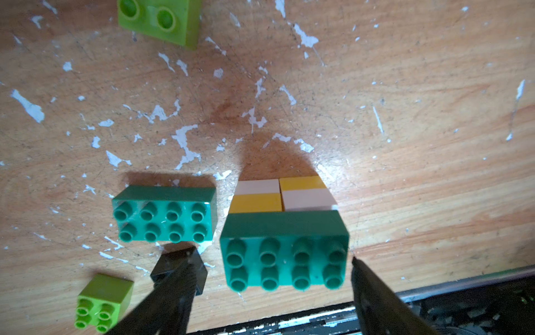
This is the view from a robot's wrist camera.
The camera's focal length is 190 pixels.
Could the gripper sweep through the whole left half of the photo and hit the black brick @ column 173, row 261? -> yes
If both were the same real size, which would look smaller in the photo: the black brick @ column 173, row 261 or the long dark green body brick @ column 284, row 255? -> the black brick
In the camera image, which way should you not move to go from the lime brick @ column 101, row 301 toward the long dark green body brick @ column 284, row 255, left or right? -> left
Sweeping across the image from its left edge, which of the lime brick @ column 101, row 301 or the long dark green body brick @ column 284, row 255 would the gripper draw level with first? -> the lime brick
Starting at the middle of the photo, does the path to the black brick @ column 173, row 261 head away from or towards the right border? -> away from
